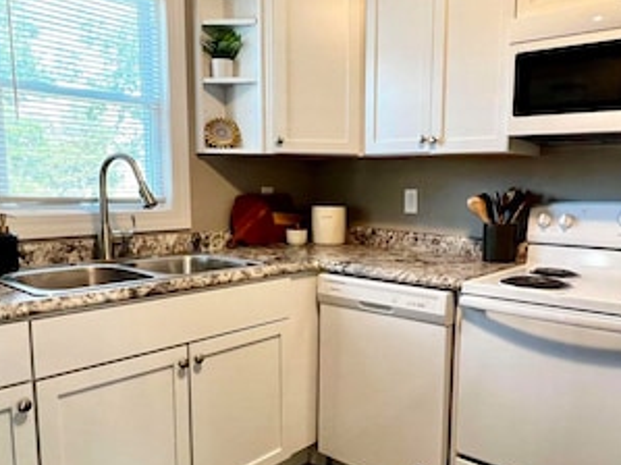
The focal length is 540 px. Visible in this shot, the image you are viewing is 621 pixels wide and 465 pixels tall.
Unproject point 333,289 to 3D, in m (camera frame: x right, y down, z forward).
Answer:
(0.10, 0.23, 2.13)

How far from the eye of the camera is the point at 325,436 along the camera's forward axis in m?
2.22

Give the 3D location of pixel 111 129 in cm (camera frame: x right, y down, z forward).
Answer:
(-78, -41, 230)

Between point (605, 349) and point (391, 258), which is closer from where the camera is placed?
point (605, 349)

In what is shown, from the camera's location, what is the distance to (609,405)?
1428mm

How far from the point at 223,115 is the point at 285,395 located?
4.27 ft

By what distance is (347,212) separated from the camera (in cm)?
290

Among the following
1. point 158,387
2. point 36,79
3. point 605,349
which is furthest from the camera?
point 36,79

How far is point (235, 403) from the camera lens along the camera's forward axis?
1.96 meters

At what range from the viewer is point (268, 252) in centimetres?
244

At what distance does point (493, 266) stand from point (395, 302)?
17.6 inches

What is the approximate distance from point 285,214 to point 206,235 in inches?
16.9

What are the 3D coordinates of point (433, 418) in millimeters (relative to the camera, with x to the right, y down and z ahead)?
(444, 665, 1846)

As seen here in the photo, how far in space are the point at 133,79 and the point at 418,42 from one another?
3.88 ft

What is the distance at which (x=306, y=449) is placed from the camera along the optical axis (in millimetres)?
2297

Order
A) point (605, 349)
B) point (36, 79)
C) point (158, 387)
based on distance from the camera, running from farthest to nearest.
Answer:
point (36, 79) → point (158, 387) → point (605, 349)

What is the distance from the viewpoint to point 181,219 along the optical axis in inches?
97.8

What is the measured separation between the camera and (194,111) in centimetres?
251

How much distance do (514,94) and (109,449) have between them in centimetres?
177

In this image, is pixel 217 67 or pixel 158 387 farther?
pixel 217 67

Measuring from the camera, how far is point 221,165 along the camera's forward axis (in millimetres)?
2630

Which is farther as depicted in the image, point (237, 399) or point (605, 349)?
point (237, 399)

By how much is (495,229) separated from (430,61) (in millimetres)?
727
